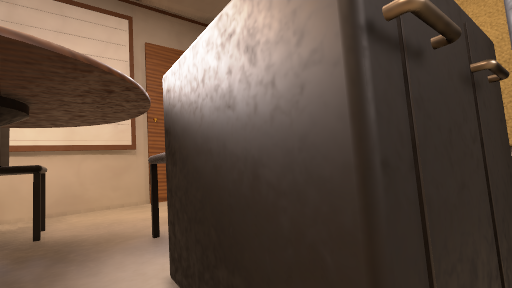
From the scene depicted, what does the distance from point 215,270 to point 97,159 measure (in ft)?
9.283

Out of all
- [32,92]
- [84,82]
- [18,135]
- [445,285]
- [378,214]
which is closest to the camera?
[378,214]

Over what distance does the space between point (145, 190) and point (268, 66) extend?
310.9 centimetres

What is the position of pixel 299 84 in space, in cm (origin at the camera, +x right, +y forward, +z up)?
(6.7, 37.9, 9.2)

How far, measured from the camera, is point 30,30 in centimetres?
256.2

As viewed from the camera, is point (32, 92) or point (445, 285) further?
point (32, 92)

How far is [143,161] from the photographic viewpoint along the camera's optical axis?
3133 mm

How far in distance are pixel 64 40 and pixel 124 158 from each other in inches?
56.93

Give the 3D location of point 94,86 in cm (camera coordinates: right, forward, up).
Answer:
(-60.5, 92.2, 21.5)

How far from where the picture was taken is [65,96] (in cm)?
101.2

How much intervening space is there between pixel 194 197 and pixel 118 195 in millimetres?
2694

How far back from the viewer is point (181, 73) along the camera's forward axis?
788 mm

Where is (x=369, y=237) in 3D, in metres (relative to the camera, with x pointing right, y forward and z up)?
(0.135, 0.294, -0.112)

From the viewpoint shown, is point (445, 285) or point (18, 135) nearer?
point (445, 285)

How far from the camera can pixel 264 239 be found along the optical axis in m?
0.451

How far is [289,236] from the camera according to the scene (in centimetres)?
39.9

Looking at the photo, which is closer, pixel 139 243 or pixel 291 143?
pixel 291 143

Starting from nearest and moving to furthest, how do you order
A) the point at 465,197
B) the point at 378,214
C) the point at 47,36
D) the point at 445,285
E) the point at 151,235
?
the point at 378,214
the point at 445,285
the point at 465,197
the point at 151,235
the point at 47,36

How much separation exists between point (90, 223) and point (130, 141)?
118.7 centimetres

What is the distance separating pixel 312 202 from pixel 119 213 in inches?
104.09

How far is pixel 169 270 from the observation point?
97.4 cm

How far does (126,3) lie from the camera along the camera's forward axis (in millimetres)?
3219

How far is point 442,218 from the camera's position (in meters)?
0.397
